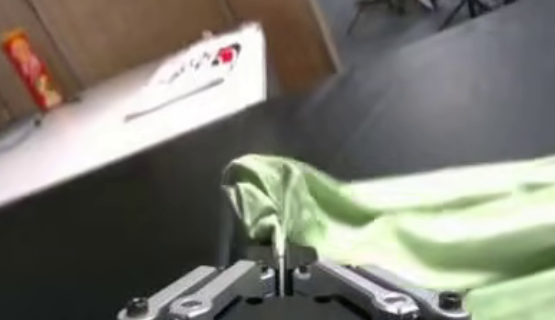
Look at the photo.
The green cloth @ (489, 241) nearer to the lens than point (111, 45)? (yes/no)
Yes.
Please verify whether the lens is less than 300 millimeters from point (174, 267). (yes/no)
No.
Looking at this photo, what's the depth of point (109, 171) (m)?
Estimated at 0.650 meters.
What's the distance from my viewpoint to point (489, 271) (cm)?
Its depth is about 27.7 centimeters.
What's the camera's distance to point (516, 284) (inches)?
It's about 10.5 inches away.
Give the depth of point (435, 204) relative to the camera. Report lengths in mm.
The depth is 307 millimeters.
